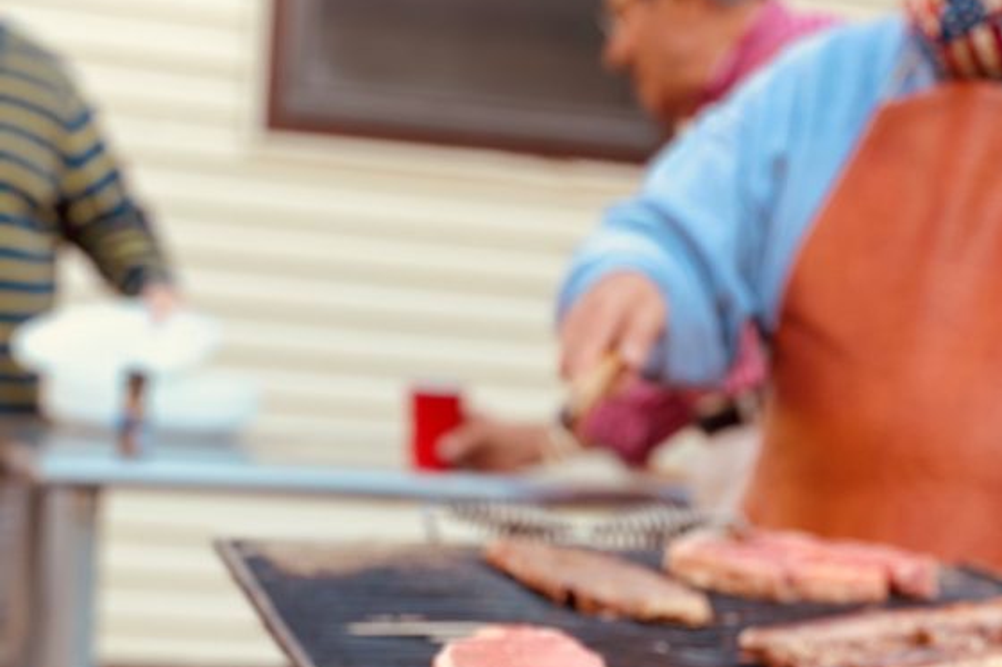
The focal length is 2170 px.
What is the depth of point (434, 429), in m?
5.672
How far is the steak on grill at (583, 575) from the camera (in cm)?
345.5
